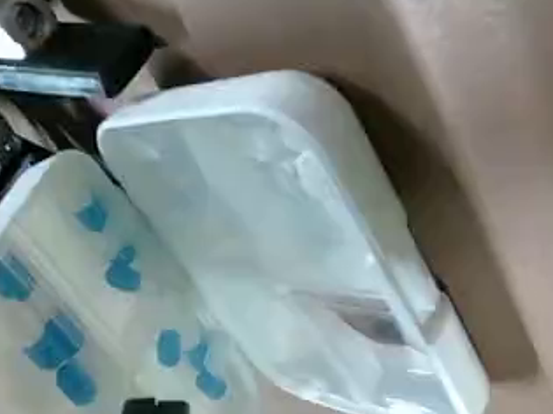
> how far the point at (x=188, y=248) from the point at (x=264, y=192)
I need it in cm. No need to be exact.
4 cm.
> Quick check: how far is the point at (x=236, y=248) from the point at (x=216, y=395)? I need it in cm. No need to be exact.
5 cm.
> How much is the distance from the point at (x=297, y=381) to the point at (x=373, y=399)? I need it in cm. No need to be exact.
3 cm.
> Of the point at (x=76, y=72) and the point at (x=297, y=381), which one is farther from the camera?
The point at (x=297, y=381).
